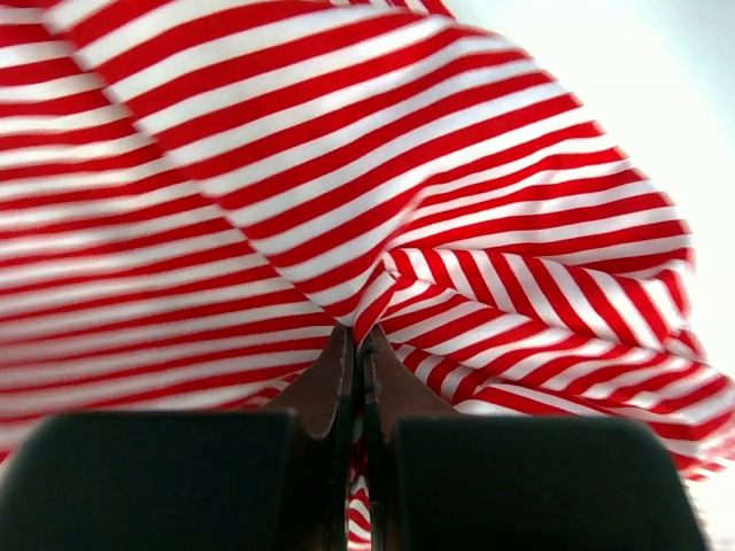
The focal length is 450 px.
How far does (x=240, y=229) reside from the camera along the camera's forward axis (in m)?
0.124

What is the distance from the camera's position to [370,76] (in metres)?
0.121

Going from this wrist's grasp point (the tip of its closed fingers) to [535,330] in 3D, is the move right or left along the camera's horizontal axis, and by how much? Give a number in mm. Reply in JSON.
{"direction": "right", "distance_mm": 54}

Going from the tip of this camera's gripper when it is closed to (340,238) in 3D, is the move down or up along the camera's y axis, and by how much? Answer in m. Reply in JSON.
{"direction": "up", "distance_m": 0.031}

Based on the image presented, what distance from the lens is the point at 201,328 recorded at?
0.133 meters

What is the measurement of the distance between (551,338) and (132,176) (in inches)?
5.20

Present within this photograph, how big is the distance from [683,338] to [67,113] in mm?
202

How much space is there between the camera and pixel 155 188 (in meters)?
0.124

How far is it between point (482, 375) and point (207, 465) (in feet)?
0.385

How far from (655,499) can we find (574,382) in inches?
4.94

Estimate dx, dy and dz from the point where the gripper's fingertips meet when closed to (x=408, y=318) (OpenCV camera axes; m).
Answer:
(0.014, -0.007, -0.012)

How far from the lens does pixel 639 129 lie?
0.537 ft

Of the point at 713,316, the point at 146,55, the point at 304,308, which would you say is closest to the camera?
the point at 146,55

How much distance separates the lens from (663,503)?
0.030 m

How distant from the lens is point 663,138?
16.6 centimetres

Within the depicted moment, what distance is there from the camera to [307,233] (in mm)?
124

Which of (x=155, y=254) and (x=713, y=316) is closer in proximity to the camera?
(x=155, y=254)

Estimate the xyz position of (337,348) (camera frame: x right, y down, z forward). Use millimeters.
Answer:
(-8, 18, 117)

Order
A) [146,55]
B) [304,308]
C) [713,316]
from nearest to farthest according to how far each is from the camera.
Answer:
[146,55], [304,308], [713,316]

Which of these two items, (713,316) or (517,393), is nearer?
(517,393)

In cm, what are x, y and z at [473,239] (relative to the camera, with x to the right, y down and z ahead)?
(3.3, -1.3, 13.9)

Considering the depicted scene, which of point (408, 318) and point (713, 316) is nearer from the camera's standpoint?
point (408, 318)

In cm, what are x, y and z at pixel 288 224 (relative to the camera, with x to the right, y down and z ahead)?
(-2.2, -1.5, 12.4)

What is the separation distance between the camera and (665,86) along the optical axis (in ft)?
0.529

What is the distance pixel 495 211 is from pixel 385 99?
0.157 feet

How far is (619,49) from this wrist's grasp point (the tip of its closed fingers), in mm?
135
